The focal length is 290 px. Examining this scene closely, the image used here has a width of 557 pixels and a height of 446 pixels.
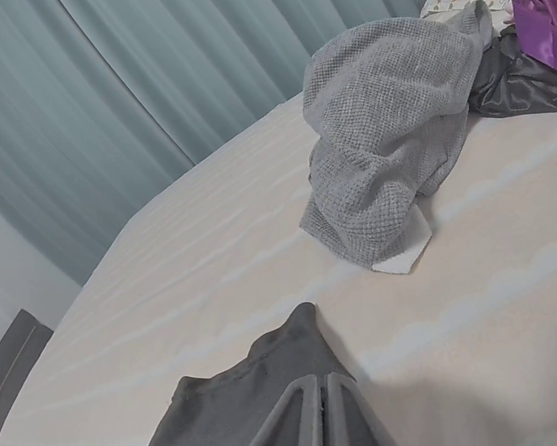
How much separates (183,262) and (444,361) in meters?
0.390

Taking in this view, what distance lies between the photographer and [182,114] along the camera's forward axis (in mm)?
1377

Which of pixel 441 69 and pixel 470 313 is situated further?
pixel 441 69

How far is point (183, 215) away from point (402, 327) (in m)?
0.596

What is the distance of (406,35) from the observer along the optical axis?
213 millimetres

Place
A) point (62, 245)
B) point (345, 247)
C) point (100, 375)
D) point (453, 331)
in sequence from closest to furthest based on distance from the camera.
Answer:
point (453, 331) → point (345, 247) → point (100, 375) → point (62, 245)

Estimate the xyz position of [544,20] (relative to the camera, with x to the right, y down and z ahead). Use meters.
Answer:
(0.216, -0.175, 0.149)

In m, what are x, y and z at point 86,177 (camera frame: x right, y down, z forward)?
(-1.189, -0.282, 1.617)

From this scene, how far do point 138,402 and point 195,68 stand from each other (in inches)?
53.66

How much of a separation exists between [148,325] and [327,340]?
281mm

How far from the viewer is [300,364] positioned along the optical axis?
150 millimetres

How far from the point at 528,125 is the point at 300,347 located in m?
0.249

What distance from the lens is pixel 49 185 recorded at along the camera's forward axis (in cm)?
166.6

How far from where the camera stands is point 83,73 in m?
1.264

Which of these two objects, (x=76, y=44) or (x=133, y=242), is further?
(x=76, y=44)

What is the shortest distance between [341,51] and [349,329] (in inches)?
8.94

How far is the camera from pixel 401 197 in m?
0.156

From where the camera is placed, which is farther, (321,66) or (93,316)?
(93,316)

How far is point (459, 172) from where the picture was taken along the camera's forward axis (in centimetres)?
19.9

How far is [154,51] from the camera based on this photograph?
47.47 inches

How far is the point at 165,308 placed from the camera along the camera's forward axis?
0.357 metres

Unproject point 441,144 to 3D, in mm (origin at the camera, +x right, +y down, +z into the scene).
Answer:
(130, -64, 206)

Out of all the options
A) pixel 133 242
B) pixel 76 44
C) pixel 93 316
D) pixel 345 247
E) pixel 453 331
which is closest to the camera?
pixel 453 331
